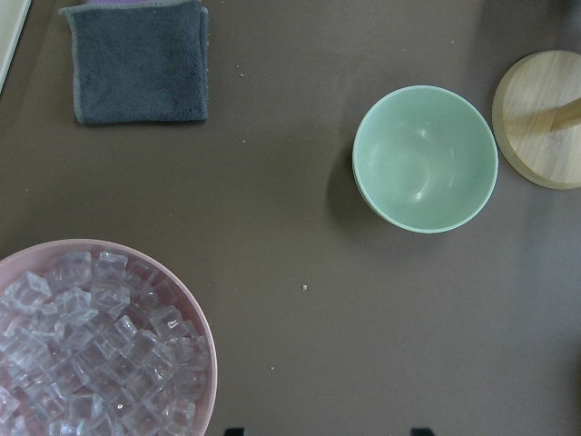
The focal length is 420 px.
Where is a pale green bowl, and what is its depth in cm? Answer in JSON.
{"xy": [427, 158], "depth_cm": 42.1}
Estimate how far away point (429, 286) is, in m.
0.42
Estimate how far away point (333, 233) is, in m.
0.42
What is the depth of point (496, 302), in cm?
43.0
